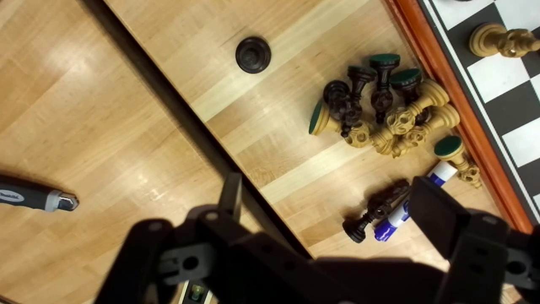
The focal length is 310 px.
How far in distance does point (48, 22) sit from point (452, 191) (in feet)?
1.582

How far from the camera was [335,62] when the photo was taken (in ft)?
1.032

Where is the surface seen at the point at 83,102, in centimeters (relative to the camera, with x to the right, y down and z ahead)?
(-22.3, -6.0, 36.9)

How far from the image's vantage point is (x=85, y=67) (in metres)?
0.352

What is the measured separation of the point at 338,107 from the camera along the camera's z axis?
0.295 metres

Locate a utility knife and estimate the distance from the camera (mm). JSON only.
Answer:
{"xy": [38, 196], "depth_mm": 402}

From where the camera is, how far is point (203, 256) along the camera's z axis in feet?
0.367

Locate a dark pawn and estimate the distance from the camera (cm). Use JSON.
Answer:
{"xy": [253, 55], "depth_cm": 31.2}

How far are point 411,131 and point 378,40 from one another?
9.3cm

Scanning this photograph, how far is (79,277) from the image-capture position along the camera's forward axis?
1.622 feet

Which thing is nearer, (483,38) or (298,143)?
(483,38)

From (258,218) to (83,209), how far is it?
0.248 meters

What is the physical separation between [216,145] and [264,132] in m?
0.075

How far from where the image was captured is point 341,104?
293 mm

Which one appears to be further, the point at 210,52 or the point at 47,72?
the point at 47,72

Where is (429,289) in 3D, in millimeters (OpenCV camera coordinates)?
(43, 37, 83)

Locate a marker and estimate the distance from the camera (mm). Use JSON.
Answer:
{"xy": [396, 217], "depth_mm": 354}

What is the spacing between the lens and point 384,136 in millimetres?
298

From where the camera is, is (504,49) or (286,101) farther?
(286,101)

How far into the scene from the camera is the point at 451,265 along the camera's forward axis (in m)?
0.085
